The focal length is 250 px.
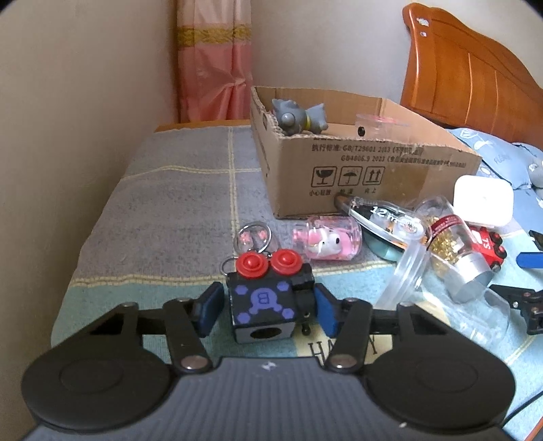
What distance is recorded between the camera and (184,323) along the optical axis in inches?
3.10

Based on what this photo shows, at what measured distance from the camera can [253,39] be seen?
2.629ft

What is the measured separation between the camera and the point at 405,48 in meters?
0.810

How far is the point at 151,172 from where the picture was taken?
27.0 cm

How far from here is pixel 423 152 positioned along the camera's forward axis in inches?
7.64

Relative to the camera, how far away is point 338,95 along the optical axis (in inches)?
14.95

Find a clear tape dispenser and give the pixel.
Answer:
(384, 217)

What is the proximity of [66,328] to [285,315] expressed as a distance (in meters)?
0.153

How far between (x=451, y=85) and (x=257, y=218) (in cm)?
118.2

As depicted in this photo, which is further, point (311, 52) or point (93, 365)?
point (311, 52)

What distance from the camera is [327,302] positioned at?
10.9 centimetres

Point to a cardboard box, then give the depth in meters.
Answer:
[356, 170], 0.197 meters

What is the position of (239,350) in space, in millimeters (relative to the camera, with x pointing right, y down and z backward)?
(-17, 71, -134)

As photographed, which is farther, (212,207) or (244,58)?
(244,58)

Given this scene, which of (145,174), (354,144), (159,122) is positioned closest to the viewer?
(354,144)

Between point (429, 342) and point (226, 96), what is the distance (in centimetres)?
76.0

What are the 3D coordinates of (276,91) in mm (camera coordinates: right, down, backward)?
(12, -217, -361)

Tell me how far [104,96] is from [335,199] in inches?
14.00

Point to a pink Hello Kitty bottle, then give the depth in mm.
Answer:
(326,241), 174 mm

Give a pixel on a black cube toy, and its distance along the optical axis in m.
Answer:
(266, 300), 0.125 m

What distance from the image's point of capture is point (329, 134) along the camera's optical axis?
0.359 m

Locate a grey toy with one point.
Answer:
(299,115)
